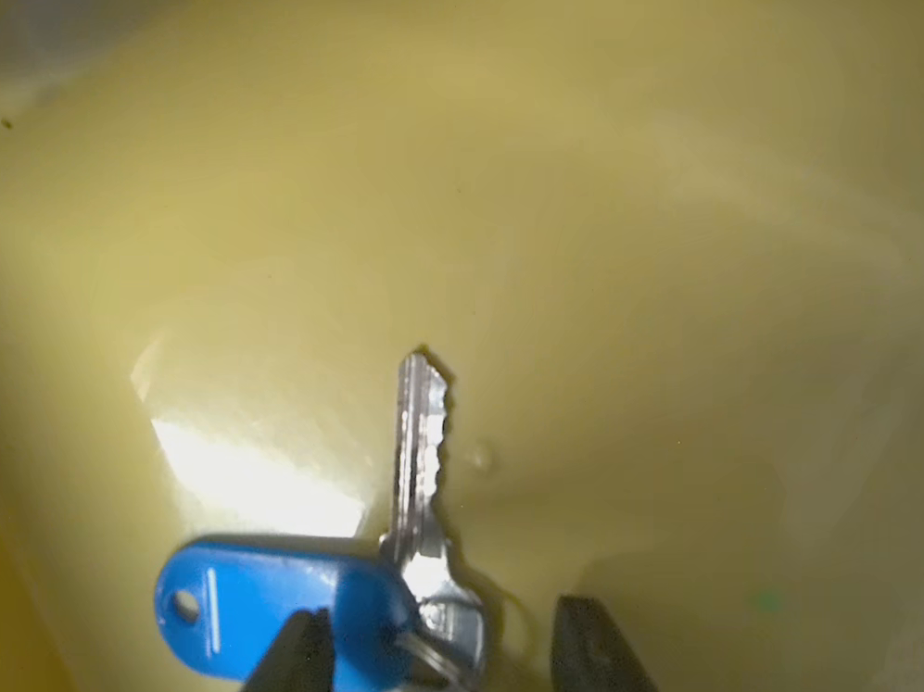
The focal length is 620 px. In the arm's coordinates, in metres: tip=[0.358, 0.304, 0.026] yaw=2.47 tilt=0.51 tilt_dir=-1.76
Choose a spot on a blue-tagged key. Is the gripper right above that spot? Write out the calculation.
Blue-tagged key: pixel (230, 593)
Spot straight below the gripper: (412, 604)
Gap right in the image ≈ -0.032 m
Gap up in the image ≈ -0.002 m
Image right, in the arm's axes = (cos(yaw), sin(yaw)) = (cos(2.47), sin(2.47)) = (-0.783, 0.622)
Image up, in the arm's axes = (-sin(yaw), cos(yaw)) = (-0.622, -0.783)
Move = gap right * image right + gap up * image up = -0.032 * (-0.783, 0.622) + (-0.002) * (-0.622, -0.783) = (0.026, -0.018) m
New position = tip + move = (0.358, 0.304) + (0.026, -0.018) = (0.384, 0.286) m
Length of the move = sqrt(0.026^2 + (-0.018)^2) = 0.032 m
Lined up (within 0.02 m)? 0.032 >= 0.02, so no
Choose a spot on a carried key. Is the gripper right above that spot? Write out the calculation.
Carried key: pixel (446, 644)
Spot straight below the gripper: (412, 604)
Gap right in the image ≈ 0.005 m
Gap up in the image ≈ -0.006 m
Image right, in the arm's axes = (cos(yaw), sin(yaw)) = (cos(2.47), sin(2.47)) = (-0.783, 0.622)
Image up, in the arm's axes = (-sin(yaw), cos(yaw)) = (-0.622, -0.783)
Move = gap right * image right + gap up * image up = 0.005 * (-0.783, 0.622) + (-0.006) * (-0.622, -0.783) = (0.000, 0.008) m
New position = tip + move = (0.358, 0.304) + (0.000, 0.008) = (0.358, 0.312) m
Length of the move = sqrt(0.000^2 + 0.008^2) = 0.008 m
Lined up (within 0.02 m)? 0.008 < 0.02, so yes
